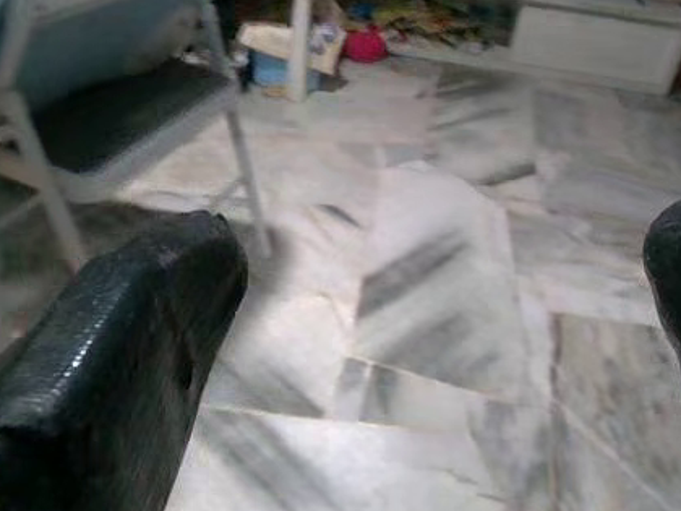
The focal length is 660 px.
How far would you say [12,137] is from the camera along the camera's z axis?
775mm

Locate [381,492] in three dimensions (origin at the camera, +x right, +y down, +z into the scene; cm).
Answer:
(6.1, 33.0, 94.3)

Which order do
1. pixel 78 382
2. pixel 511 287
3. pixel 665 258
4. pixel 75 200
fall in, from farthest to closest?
pixel 511 287, pixel 75 200, pixel 665 258, pixel 78 382

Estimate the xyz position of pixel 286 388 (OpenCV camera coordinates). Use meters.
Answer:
(-0.083, 0.208, 1.065)

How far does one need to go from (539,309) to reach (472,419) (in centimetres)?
31.0

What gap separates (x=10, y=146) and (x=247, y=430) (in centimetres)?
50.6

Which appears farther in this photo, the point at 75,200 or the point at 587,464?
the point at 587,464

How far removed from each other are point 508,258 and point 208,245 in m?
1.33

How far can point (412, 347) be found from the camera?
115.0 centimetres

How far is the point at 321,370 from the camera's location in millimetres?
1098

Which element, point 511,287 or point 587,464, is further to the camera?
point 511,287

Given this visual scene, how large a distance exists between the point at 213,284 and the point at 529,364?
3.684ft

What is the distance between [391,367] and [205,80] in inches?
22.00

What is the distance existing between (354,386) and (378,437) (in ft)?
0.32

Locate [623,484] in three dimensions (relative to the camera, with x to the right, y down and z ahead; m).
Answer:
(0.424, 0.341, 0.974)

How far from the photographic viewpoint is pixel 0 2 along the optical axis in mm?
666

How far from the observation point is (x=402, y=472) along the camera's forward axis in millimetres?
968

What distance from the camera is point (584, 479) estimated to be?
977 millimetres

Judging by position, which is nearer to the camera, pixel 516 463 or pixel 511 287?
pixel 516 463

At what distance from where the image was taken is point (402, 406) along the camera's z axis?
105.5 cm

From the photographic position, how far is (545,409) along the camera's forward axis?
1.07m

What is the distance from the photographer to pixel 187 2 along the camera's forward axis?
3.152 feet

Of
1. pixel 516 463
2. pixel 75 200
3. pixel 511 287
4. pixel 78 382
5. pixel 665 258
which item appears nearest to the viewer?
pixel 78 382
